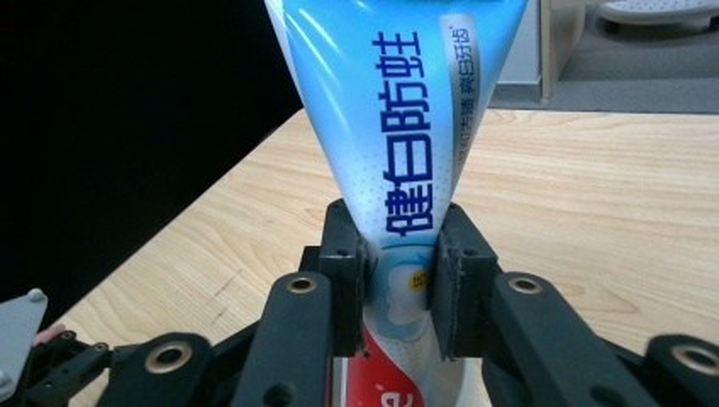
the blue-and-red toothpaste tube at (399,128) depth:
7.5 cm.
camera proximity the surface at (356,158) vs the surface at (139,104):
The surface at (356,158).
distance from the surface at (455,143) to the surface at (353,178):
2.3 cm.
